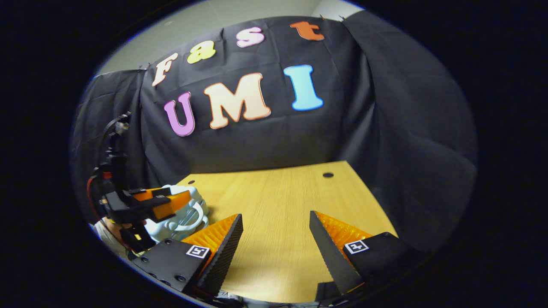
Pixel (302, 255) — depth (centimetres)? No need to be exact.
28
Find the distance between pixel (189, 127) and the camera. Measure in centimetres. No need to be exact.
78
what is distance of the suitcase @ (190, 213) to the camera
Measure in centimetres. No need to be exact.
36
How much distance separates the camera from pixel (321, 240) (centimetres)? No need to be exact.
10
